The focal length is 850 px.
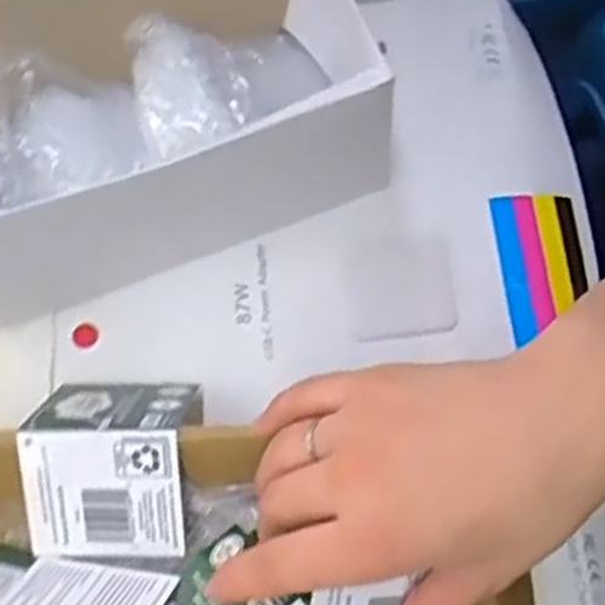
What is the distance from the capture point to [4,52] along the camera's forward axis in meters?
0.41

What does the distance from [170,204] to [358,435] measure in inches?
8.64

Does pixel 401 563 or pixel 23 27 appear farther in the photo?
pixel 23 27

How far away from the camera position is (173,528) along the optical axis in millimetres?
390

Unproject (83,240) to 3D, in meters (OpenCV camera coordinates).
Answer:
(-0.117, -0.033, 0.463)

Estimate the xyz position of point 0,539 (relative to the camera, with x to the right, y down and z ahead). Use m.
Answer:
(-0.147, 0.116, 0.426)

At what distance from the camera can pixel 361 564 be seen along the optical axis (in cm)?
29.8

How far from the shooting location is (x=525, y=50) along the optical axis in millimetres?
511

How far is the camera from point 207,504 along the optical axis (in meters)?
0.41

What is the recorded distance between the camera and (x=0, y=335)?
0.46 m

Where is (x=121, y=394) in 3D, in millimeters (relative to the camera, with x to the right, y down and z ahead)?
(-89, 45, 424)

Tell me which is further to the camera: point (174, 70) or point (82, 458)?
point (174, 70)

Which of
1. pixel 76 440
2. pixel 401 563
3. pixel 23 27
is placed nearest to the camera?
pixel 401 563

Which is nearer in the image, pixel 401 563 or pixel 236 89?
pixel 401 563

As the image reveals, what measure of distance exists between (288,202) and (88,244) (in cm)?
11.2

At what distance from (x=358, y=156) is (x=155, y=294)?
0.444 ft

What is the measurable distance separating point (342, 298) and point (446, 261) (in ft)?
0.20

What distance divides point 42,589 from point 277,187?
9.38 inches

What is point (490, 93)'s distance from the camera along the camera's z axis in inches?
19.46

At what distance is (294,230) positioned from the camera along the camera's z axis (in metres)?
0.47

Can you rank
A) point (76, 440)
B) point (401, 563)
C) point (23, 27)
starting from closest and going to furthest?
point (401, 563) → point (76, 440) → point (23, 27)

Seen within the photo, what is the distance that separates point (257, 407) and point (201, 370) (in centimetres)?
3.7

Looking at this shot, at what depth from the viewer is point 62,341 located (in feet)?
1.51
